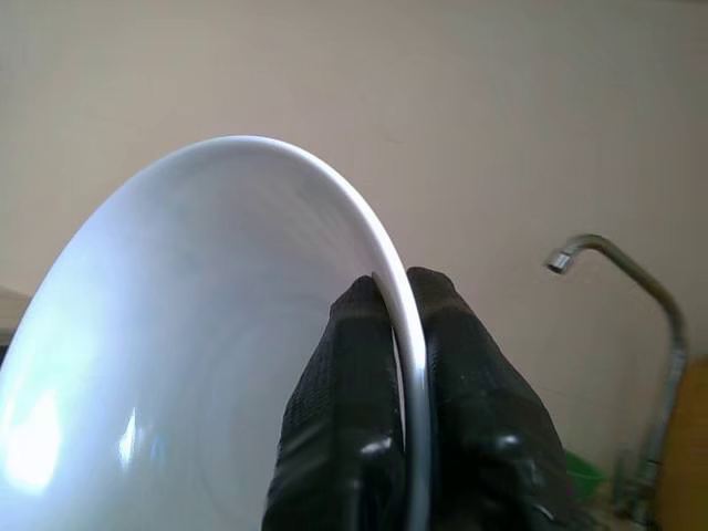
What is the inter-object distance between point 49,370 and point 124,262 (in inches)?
1.67

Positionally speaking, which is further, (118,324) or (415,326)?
(118,324)

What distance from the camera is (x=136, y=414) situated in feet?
0.491

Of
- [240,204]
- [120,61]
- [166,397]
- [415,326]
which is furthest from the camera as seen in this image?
[120,61]

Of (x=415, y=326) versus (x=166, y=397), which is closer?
(x=415, y=326)

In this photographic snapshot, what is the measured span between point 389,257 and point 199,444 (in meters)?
0.107

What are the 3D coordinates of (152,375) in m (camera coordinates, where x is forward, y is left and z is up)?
(0.152, 0.069, -0.039)

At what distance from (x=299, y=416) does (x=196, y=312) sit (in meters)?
0.100

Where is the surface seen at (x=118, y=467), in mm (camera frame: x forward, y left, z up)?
(145, 76, -67)

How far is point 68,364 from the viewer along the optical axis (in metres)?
0.148

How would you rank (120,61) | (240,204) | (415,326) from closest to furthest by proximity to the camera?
(415,326), (240,204), (120,61)

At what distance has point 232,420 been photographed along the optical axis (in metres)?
0.142

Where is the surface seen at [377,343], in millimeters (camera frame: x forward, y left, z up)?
(65, -3, -12)

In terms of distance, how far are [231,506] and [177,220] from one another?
88 mm

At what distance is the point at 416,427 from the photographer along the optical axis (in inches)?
2.53

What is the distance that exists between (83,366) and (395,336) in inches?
4.99

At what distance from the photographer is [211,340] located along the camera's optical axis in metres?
0.149

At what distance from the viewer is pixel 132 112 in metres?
0.861

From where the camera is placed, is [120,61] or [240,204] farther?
[120,61]

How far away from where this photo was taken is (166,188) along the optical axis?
13.3 cm

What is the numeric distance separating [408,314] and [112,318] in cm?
12.1

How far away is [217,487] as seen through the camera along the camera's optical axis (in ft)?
0.453

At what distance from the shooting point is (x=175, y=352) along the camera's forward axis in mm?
152
